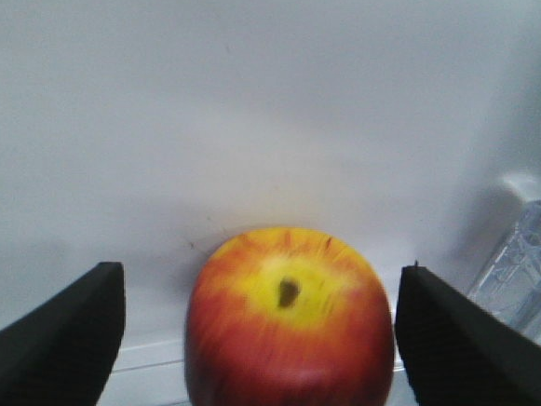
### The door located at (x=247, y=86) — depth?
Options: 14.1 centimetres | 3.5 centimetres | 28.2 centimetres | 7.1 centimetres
14.1 centimetres

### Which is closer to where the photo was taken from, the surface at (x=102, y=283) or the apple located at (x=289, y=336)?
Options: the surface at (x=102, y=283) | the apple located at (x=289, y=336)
the surface at (x=102, y=283)

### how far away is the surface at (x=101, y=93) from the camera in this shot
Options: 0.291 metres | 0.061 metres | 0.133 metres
0.133 metres

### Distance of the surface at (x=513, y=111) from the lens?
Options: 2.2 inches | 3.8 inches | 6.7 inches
6.7 inches

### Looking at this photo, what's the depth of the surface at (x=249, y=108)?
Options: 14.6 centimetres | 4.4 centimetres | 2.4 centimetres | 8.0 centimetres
14.6 centimetres

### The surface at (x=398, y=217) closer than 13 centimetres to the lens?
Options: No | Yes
No

